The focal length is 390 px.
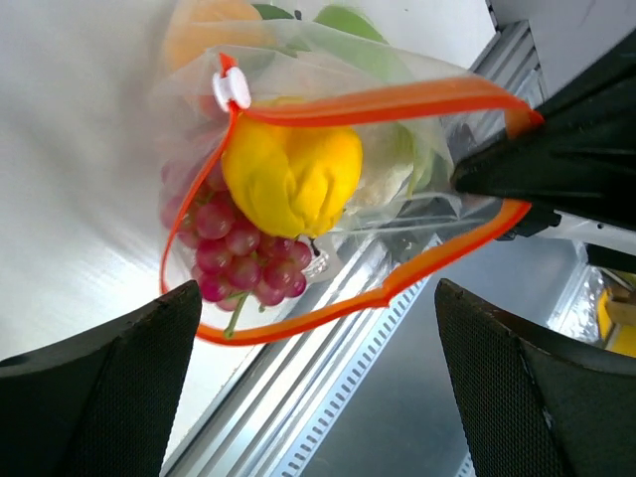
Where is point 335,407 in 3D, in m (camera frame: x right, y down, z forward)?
(0.020, 0.202, 0.452)

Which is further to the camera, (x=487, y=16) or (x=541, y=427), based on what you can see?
(x=487, y=16)

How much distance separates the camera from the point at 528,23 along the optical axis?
1.886 feet

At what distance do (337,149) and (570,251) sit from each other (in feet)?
2.73

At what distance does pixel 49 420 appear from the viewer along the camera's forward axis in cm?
6.7

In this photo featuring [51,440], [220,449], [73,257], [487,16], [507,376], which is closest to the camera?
[51,440]

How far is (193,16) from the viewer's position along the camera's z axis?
279 millimetres

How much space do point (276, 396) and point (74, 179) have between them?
27.5cm

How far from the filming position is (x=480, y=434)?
0.353ft

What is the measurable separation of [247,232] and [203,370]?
203 millimetres

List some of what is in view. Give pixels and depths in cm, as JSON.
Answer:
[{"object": "white slider", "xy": [234, 87], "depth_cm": 14.6}, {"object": "yellow fruit", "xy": [293, 179], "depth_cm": 15.4}]

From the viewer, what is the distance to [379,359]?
19.11 inches

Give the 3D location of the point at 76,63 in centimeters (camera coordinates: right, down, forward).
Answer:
(-16.1, -11.5, 25.7)

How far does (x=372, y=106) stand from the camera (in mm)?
138

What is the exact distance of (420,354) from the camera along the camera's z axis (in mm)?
535

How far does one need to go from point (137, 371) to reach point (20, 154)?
22.3 centimetres

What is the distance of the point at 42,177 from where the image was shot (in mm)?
254

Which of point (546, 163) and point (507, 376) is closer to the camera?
point (507, 376)
